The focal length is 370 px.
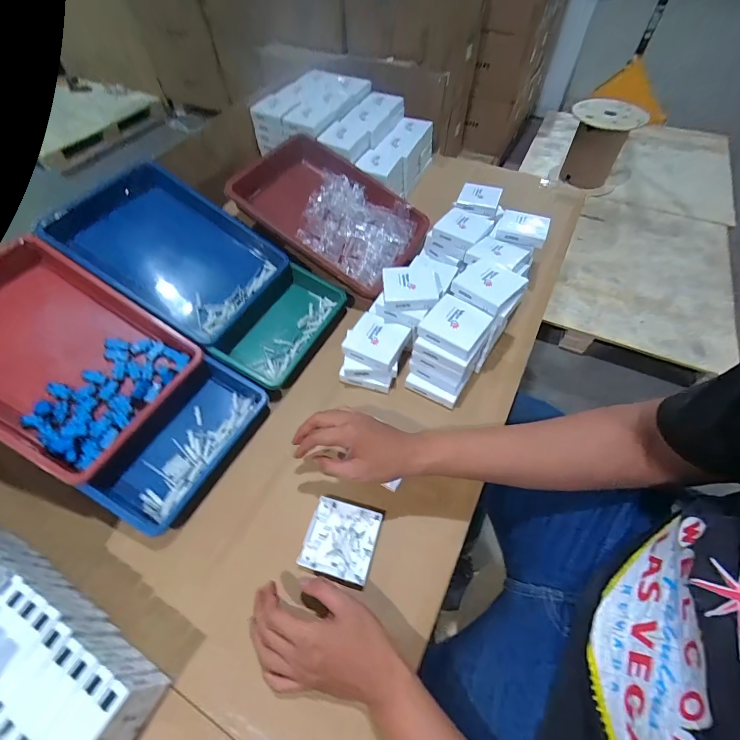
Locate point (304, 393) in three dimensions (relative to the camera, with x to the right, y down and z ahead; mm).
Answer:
(-136, 49, 772)

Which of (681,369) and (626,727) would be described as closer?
(626,727)

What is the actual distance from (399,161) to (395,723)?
90.7 centimetres

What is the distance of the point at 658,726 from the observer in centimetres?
23.9

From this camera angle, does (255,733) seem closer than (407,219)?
Yes

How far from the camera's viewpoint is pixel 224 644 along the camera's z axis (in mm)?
434

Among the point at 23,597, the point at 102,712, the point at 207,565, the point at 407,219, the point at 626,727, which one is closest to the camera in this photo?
the point at 626,727

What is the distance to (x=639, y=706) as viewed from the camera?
0.258 metres

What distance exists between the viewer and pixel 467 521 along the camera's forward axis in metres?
0.493

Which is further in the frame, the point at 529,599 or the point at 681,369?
the point at 681,369

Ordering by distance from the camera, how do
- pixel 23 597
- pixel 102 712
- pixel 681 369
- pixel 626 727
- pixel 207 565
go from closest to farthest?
pixel 626 727 < pixel 102 712 < pixel 23 597 < pixel 207 565 < pixel 681 369

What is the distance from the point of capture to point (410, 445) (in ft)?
1.443

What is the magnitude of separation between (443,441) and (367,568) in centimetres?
18.6

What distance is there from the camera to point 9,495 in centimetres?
51.9

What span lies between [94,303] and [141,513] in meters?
0.330

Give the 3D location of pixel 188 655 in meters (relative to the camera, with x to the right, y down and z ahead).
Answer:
(-0.205, 0.322, 0.418)

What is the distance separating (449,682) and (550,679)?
11.1cm

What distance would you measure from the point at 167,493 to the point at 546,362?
4.647 ft

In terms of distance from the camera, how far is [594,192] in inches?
75.01

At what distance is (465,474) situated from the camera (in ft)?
1.450

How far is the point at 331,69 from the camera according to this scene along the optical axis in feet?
3.020

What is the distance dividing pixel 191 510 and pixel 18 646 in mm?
199

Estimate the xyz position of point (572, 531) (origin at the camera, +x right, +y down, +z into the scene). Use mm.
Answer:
(238, 190, 436)
